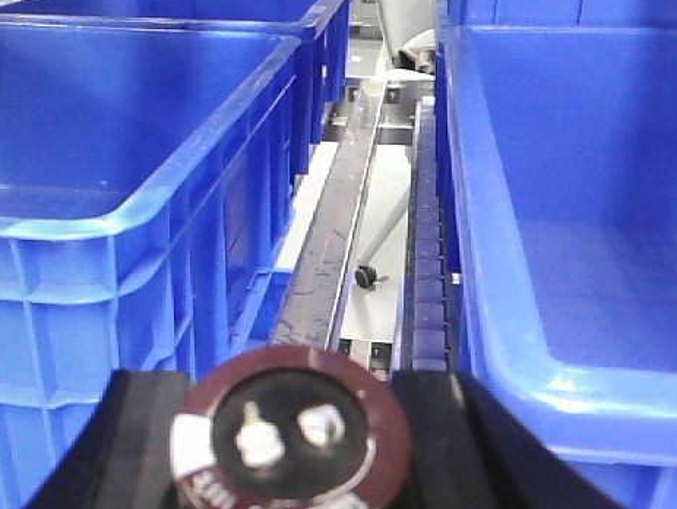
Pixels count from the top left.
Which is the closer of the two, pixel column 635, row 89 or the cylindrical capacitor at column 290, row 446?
The cylindrical capacitor at column 290, row 446 is in front.

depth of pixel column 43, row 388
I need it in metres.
Estimated at 0.27 m.

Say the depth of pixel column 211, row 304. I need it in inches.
Roughly 15 in from the viewpoint.

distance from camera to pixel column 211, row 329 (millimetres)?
Pixel column 211, row 329 sits about 391 mm away.

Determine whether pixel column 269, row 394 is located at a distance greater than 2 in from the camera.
Yes

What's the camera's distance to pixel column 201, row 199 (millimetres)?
It's 330 mm away.

